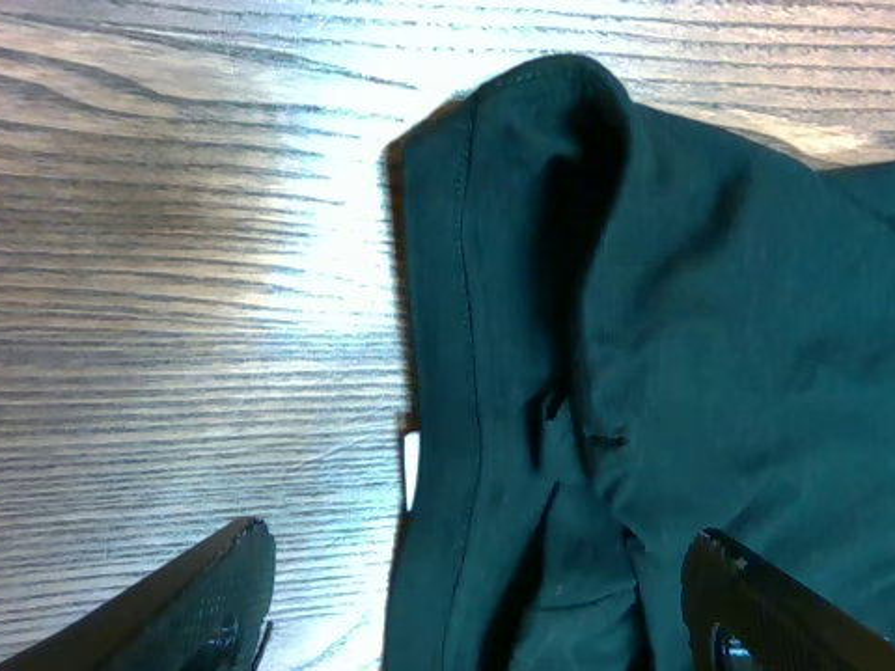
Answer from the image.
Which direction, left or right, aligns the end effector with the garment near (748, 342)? Right
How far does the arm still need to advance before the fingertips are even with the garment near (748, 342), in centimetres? 10.8 centimetres
